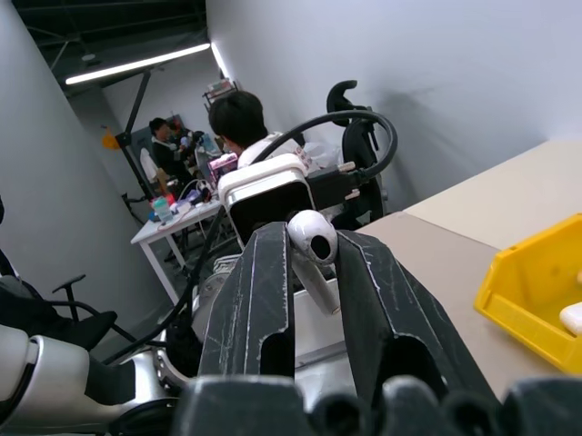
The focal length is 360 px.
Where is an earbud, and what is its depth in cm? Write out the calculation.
Position in the image: (312, 235)
Endpoints: (293, 216), (335, 257)
Apparent span = √((335 − 293)² + (257 − 216)²) = 59 px
Physical span ≈ 1.6 cm
Distance = focal length × physical span ÷ apparent span = 360 × 1.6 ÷ 59 = 9.8 cm
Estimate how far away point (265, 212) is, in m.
0.182
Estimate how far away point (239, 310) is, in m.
0.062
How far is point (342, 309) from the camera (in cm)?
8.8
